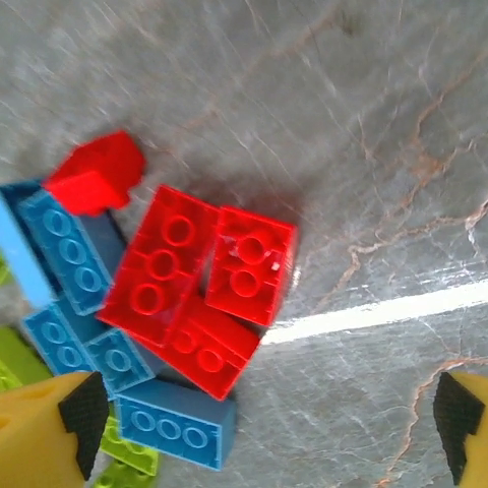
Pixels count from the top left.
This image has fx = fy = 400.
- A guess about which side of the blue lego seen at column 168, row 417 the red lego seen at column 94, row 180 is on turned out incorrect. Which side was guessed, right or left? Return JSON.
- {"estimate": "right"}
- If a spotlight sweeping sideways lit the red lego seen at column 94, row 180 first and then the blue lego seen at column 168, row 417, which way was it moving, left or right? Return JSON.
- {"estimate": "right"}
